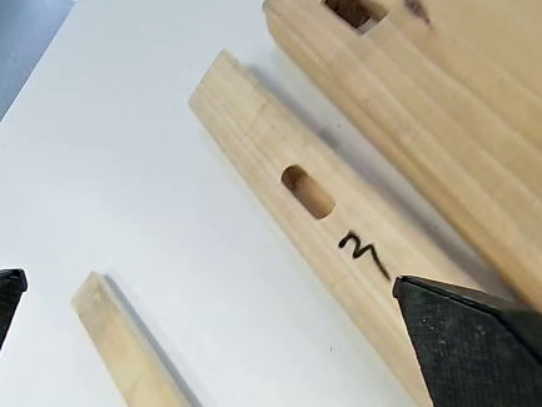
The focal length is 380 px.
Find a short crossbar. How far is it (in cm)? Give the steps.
Position in the image: (148, 383)
Endpoints: (122, 393), (170, 367)
Apparent size = sqrt((170 - 122)**2 + (393 - 367)**2) = 55 px
True size ~ 2.7 cm
Distance from the camera = focal length * true size / apparent size = 380 * 2.7 / 55 = 18.7 cm
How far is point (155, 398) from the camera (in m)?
0.180
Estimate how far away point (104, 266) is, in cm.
24.8
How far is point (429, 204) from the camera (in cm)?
15.2
